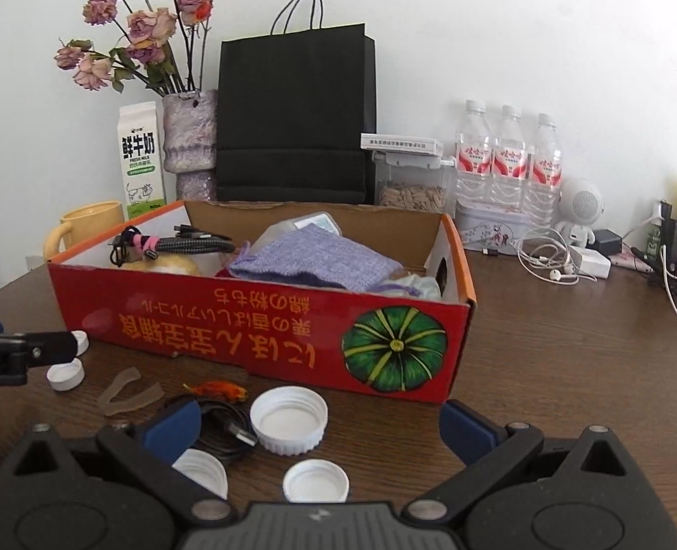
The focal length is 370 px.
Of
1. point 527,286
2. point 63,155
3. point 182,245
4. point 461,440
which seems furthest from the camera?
point 63,155

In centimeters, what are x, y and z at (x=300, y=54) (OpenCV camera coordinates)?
(-5.3, -34.4, 49.5)

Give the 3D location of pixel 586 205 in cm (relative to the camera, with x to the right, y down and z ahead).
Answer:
(40.3, -12.4, 49.6)

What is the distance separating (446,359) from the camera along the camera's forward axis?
0.196m

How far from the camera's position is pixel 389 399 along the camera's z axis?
8.53 inches

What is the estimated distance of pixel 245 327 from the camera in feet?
0.710

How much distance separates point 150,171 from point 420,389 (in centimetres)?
58.1

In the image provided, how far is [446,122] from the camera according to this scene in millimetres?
576

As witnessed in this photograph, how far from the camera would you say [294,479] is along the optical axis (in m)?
0.151

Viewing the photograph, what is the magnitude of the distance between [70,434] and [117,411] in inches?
1.43

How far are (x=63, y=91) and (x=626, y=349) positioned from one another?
128.1 cm

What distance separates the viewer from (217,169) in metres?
0.588

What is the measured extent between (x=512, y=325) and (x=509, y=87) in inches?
17.56

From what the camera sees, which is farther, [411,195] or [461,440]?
[411,195]

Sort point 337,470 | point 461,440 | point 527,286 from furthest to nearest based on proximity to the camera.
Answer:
point 527,286 > point 337,470 > point 461,440

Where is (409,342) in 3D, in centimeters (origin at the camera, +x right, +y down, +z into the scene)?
(3.9, 3.6, 19.7)

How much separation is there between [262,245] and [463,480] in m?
0.304

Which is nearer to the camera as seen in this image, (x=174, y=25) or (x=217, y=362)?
(x=217, y=362)

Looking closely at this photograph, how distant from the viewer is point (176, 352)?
0.240 metres

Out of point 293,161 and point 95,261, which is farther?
point 293,161

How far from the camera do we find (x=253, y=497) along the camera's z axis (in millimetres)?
147

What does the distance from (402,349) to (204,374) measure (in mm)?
133

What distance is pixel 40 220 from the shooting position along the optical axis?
0.905 metres
